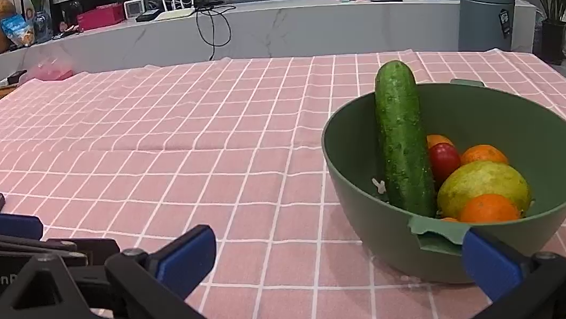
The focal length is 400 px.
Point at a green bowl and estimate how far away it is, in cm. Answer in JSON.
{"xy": [463, 110], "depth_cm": 35.3}
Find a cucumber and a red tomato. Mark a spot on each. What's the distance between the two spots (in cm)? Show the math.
Cucumber: pixel (410, 185), depth ≈ 27.7 cm
Red tomato: pixel (443, 154), depth ≈ 30.2 cm
Gap across the image ≈ 3.6 cm
Depth gap = 30.2 − 27.7 = 2.5 cm
Straight-line distance = √(gap across the image² + depth gap²) = √(3.6² + 2.5²) = 4.4 cm
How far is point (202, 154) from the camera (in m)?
0.420
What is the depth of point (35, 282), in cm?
6.5
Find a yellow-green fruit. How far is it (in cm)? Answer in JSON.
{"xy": [478, 178], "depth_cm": 25.9}
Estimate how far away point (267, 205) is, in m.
0.338
